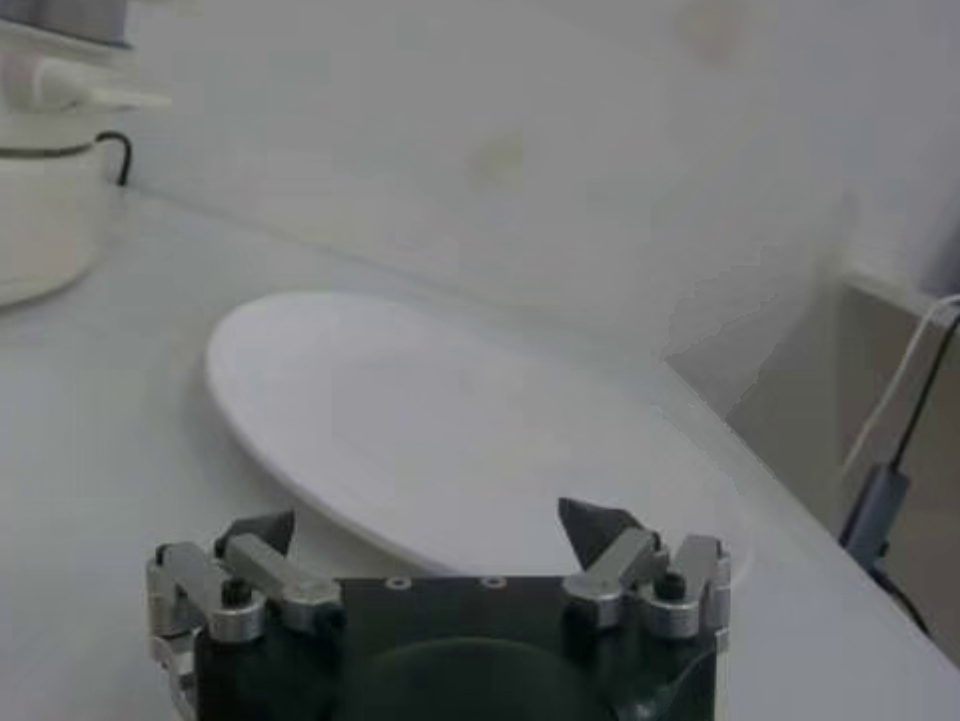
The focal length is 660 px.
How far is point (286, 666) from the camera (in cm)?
13.4
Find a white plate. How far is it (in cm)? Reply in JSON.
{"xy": [428, 430], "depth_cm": 38.7}
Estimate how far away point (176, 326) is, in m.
0.421
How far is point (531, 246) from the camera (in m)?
0.693
